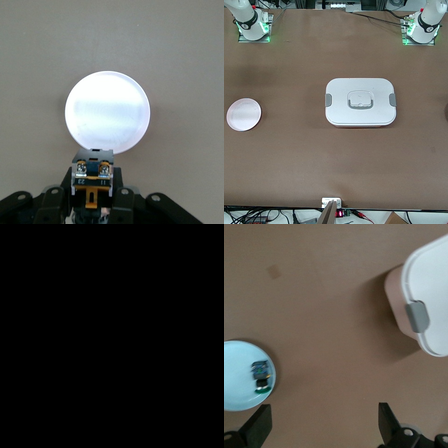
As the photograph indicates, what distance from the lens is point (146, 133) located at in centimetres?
42.2

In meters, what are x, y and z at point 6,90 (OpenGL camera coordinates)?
(-0.241, 0.048, -0.403)

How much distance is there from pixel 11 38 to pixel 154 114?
0.355 metres

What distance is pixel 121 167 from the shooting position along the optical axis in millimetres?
438

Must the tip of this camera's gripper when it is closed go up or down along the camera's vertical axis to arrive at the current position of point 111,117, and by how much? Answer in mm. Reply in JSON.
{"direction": "up", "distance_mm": 48}

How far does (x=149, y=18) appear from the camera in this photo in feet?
1.231

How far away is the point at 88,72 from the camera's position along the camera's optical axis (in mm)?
396

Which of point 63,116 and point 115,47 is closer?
point 115,47

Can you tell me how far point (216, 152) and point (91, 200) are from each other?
40.9cm

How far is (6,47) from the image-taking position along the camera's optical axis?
385 millimetres

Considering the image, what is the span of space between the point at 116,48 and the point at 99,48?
3.6 cm

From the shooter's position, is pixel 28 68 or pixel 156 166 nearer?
pixel 28 68

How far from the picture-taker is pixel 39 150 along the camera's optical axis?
0.430 m

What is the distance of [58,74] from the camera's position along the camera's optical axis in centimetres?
39.7

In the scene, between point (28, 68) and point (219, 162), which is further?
point (219, 162)

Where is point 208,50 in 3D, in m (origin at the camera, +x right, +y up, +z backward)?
(0.205, 0.132, -0.388)

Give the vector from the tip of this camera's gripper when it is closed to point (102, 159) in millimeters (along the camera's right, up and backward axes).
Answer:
(8, 26, 34)

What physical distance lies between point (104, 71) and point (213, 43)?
0.238 metres

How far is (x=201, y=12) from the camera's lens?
1.225 ft

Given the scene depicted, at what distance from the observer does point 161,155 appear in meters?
0.433

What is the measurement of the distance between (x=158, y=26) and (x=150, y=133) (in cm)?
23.3

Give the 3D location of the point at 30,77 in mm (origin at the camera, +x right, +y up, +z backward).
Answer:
(-181, 77, -397)

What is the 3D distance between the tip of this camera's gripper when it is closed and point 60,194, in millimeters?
53

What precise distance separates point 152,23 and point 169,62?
88mm

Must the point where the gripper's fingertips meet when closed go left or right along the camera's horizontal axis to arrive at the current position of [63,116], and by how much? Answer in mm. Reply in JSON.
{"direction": "left", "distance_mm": 98}
